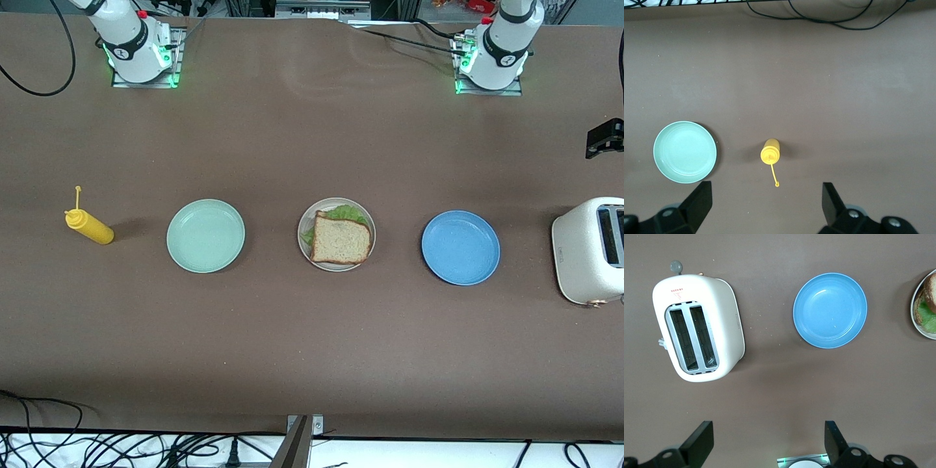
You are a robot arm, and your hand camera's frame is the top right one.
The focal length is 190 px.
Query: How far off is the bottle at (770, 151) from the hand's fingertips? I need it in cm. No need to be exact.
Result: 30
